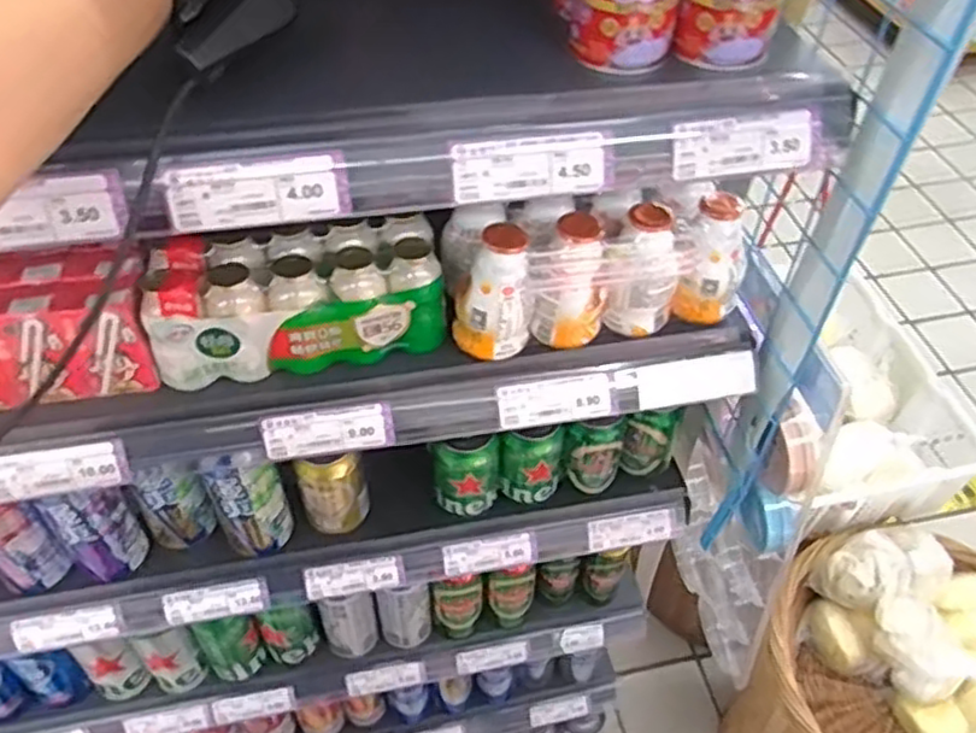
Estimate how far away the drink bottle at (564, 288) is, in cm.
60.1
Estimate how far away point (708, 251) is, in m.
0.603
